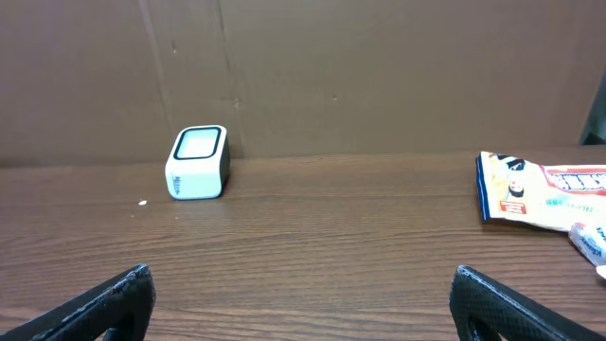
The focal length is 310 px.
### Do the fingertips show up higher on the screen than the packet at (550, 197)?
No.

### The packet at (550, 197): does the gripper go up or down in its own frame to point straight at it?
Go down.

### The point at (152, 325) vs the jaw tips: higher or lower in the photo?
In the photo, the point at (152, 325) appears lower than the jaw tips.

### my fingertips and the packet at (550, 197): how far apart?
About 41.7 centimeters from the packet at (550, 197).

